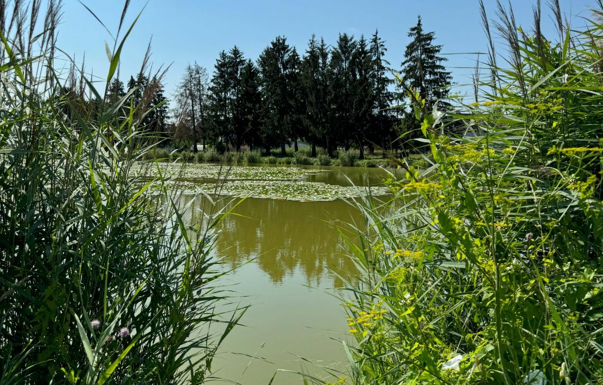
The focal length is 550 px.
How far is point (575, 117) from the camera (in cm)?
185.8
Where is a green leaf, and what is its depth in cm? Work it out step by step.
Location: (84, 340)
Endpoints: (73, 311), (93, 366)
Apparent size = √((93 - 73)² + (366 - 311)²) = 59 px
Physical size ≈ 17.7 cm
Distance from the camera = focal length × physical size / apparent size = 550 × 17.7 / 59 = 165.0 cm
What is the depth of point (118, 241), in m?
1.881
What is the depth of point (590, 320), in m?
1.679
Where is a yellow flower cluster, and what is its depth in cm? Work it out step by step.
Location: (365, 319)
Endpoints: (348, 326), (386, 310)
Apparent size = √((386 - 348)² + (326 - 310)²) = 41 px
Physical size ≈ 13.9 cm
Distance from the camera = focal length × physical size / apparent size = 550 × 13.9 / 41 = 186.5 cm
